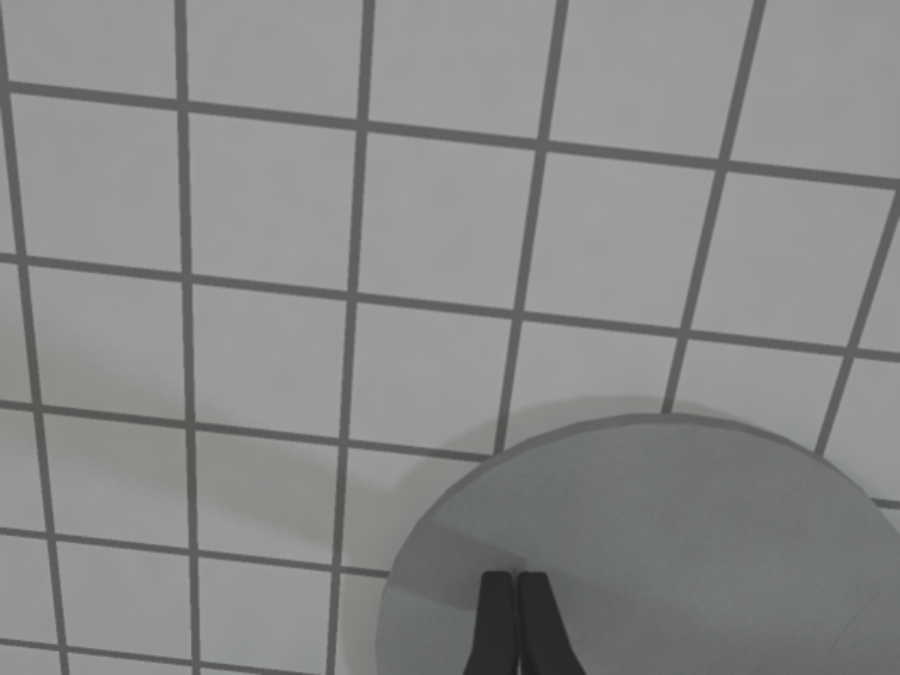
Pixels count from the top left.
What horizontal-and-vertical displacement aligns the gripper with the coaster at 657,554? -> Getting the TCP in line with the coaster takes 2.5 centimeters to the right and 0.9 centimeters up.
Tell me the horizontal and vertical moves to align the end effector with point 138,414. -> Before approaching point 138,414, the arm must first move 6.6 centimeters to the left and 3.3 centimeters up.
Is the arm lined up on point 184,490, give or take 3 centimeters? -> no
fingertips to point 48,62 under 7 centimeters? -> no
